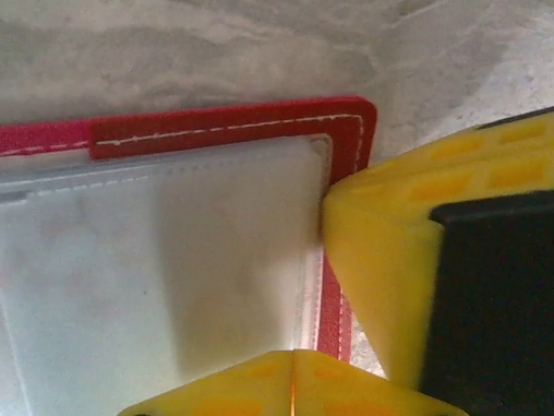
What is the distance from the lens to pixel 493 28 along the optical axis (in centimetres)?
10.8

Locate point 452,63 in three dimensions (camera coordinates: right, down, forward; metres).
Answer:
(0.043, -0.036, 0.105)

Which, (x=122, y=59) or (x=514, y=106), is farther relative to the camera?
(x=514, y=106)

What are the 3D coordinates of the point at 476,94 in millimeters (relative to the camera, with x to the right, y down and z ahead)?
(54, -31, 115)

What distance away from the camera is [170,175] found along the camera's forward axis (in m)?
0.068

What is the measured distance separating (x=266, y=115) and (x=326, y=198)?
22mm

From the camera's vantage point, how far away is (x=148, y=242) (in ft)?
0.226

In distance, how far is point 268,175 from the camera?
79 millimetres

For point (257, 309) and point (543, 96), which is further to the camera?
point (543, 96)

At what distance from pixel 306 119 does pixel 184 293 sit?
0.040 meters

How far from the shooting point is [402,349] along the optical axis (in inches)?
2.71

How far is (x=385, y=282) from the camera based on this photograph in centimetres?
6.8

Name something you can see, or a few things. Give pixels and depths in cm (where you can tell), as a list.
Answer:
- marble table (205, 15): 6.8 cm
- clear pocket (151, 266)
- card holder (227, 129): 7.6 cm

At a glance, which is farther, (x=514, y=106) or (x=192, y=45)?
(x=514, y=106)

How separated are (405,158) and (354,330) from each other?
0.177 ft

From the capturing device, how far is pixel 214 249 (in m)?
0.077

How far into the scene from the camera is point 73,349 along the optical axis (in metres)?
0.068
